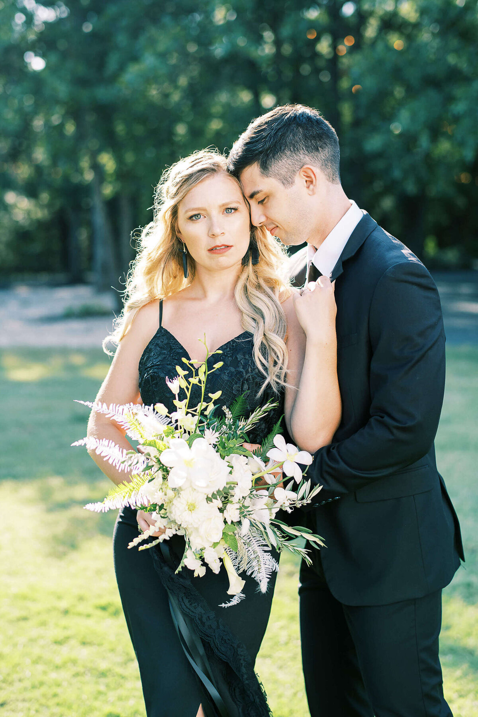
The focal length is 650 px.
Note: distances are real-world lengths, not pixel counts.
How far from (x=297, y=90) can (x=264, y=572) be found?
1760 centimetres

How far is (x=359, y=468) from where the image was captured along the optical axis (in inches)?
92.4

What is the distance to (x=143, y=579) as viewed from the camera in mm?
2654

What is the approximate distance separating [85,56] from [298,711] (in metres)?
19.8

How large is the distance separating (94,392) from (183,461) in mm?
9221

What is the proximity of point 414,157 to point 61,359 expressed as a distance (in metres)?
9.55

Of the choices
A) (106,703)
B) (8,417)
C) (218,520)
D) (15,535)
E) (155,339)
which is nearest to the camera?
(218,520)

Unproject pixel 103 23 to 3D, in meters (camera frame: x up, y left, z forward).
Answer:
(9.73, 3.94, 18.86)

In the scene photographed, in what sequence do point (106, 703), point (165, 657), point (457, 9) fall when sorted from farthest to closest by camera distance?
point (457, 9) > point (106, 703) > point (165, 657)

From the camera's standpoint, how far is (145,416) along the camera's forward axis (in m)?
2.26

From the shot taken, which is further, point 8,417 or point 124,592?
point 8,417

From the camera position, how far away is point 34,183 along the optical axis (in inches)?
1268

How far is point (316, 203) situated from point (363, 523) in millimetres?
1302

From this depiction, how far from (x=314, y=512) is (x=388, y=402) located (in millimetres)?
656

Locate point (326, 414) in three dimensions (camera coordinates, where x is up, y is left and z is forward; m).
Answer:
(-0.21, -0.34, 2.48)

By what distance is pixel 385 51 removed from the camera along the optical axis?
1459 cm

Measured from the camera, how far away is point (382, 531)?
250 cm

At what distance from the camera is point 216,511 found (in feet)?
6.75

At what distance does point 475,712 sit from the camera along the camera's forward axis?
352 cm

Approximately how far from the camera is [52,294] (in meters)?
32.3

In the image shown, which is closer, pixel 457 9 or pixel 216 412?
pixel 216 412

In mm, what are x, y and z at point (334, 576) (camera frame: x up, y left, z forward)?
(-863, -375, 2564)

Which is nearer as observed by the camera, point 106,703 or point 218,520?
point 218,520
